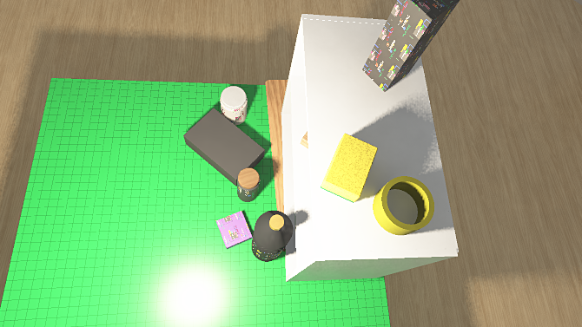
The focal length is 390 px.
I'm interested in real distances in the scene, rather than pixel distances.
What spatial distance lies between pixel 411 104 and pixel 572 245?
5.636 feet

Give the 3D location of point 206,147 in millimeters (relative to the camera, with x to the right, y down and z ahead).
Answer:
(-241, -48, 1131)

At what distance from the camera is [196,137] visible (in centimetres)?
113.8

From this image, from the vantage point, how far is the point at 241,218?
110.9 cm

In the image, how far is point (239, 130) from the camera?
116.1 centimetres

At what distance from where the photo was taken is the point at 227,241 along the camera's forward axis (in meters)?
1.083

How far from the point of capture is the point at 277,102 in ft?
4.208

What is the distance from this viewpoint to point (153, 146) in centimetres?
118.1

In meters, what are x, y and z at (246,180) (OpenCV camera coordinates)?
(-0.116, 0.045, 1.030)

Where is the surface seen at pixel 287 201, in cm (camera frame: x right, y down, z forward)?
(-1.1, 11.1, 115.6)

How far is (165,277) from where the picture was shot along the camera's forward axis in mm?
1060

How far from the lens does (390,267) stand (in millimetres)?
842

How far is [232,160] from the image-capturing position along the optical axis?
1126mm

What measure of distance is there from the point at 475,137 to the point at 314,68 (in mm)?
1608

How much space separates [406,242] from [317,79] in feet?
1.177

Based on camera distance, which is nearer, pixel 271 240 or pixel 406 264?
pixel 406 264

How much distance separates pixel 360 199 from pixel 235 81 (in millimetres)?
1468

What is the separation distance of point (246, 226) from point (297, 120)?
33.2 cm

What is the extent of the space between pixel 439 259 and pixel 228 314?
0.579 m
